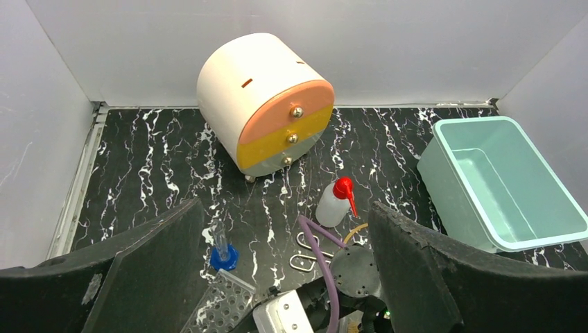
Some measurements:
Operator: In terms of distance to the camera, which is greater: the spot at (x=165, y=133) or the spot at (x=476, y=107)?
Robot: spot at (x=476, y=107)
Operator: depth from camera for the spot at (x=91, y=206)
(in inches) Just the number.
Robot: 24.0
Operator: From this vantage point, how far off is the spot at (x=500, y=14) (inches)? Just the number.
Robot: 26.9
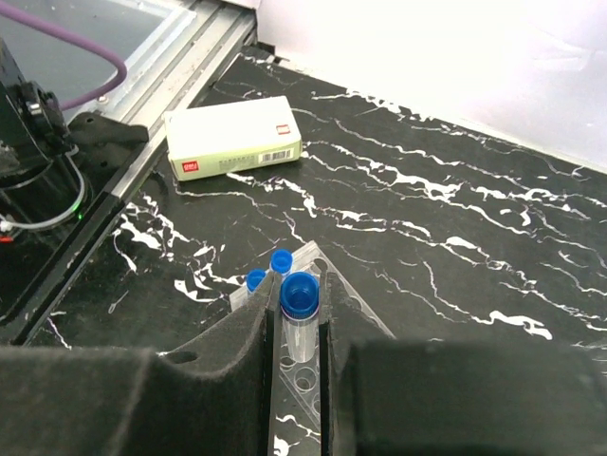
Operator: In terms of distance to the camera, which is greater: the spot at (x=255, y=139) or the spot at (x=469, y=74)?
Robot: spot at (x=469, y=74)
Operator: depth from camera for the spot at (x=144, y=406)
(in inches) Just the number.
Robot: 1.5
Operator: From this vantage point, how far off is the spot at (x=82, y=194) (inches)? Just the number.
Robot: 13.3
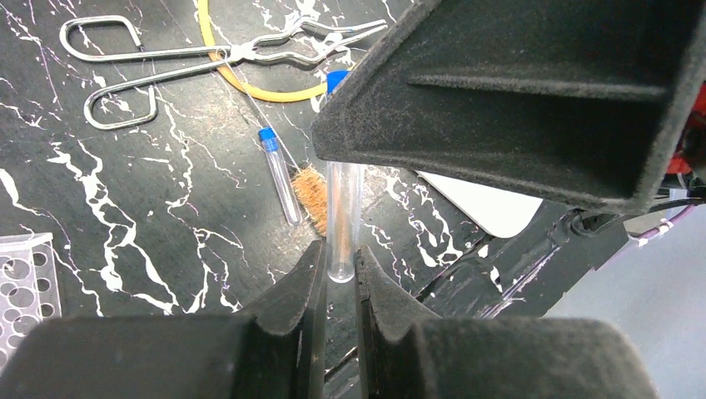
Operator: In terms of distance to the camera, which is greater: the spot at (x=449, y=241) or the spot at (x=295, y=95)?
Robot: spot at (x=449, y=241)
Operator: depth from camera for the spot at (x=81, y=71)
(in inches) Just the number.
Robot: 10.0
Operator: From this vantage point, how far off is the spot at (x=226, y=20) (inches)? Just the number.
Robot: 11.0
